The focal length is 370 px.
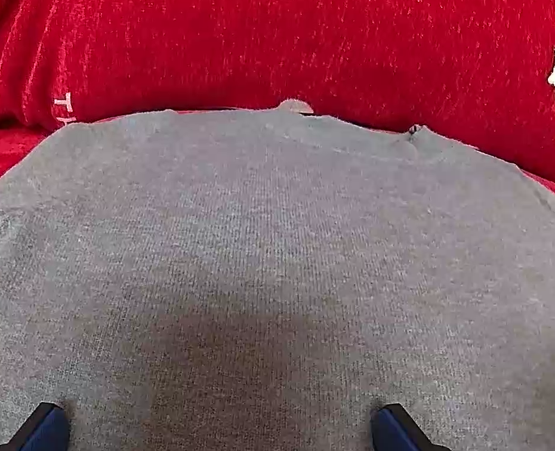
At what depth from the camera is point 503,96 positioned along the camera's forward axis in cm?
29.5

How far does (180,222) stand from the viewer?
0.17 m

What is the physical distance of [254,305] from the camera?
5.35 inches

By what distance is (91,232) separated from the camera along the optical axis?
0.16 m

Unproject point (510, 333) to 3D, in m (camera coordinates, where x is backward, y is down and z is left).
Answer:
(-0.137, 0.041, -0.107)

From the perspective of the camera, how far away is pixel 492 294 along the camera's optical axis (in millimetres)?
156

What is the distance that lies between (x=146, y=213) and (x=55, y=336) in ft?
0.26

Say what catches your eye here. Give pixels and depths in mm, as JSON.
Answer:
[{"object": "red sofa", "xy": [277, 2], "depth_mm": 271}, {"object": "flat grey sweater", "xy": [277, 264], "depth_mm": 156}]

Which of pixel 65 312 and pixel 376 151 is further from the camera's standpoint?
pixel 376 151

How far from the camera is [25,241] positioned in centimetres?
14.3

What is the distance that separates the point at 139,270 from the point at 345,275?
0.285ft

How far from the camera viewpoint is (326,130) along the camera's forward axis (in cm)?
29.1

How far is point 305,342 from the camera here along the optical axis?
12.5 cm

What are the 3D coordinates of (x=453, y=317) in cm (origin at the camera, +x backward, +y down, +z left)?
(-14.2, 3.5, -7.6)

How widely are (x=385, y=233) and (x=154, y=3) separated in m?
0.27

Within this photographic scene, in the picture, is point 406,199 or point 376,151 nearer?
point 406,199

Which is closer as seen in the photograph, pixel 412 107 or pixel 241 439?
pixel 241 439

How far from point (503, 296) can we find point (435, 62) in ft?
0.74
